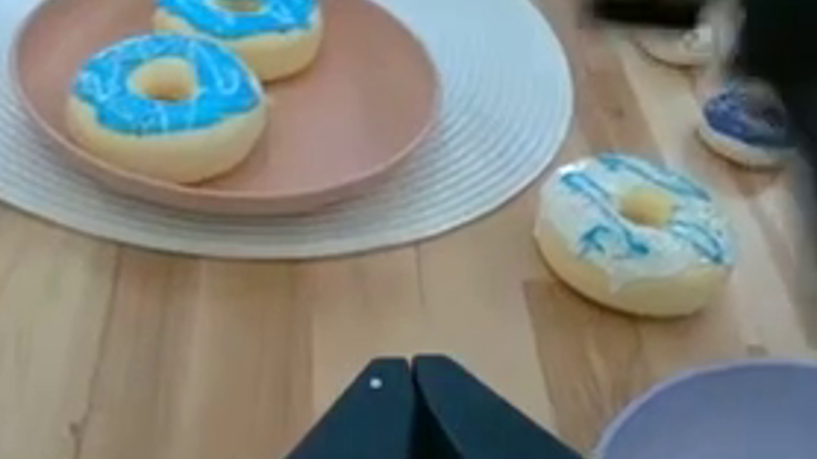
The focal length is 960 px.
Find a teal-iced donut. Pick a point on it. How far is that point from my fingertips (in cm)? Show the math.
Where the fingertips would meet: at (418, 405), depth ~ 11.0 cm
Teal-iced donut: at (636, 230), depth ~ 38.3 cm
Forward = object depth - fingertip depth = 38.3 - 11.0 = 27.3 cm
Right of the fingertips ~ 11.3 cm
Down from the fingertips ~ -2.2 cm
Total distance = sqrt(forward**2 + right**2 + down**2) = sqrt(27.3**2 + 11.3**2 + (-2.2)**2) = 29.6 cm
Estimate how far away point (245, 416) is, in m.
0.326
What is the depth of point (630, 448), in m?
0.313
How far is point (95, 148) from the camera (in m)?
0.381
